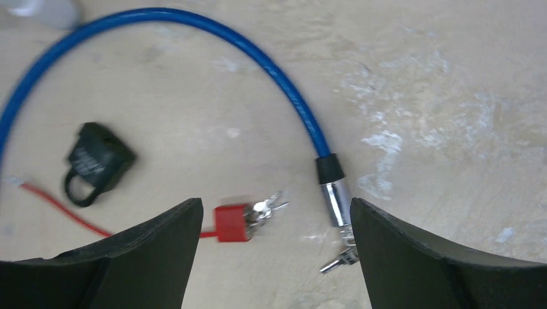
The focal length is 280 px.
(1) If the lock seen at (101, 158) were pushed farther away from the gripper in the camera view, which side of the gripper would it end up on, right or left?
(1) right
(2) left
Solution: 2
(2) If the photo is flipped horizontally, on which side of the lock would the small key seen at (348, 257) appear: right or left?
(1) left
(2) right
Solution: 1
